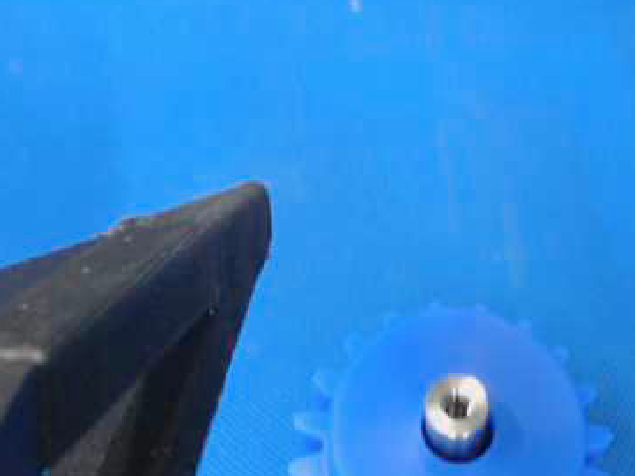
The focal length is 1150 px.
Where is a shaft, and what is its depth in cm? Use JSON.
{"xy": [457, 413], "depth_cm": 20.4}
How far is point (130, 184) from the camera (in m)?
0.29
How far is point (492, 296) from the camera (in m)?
0.28
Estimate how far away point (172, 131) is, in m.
0.30
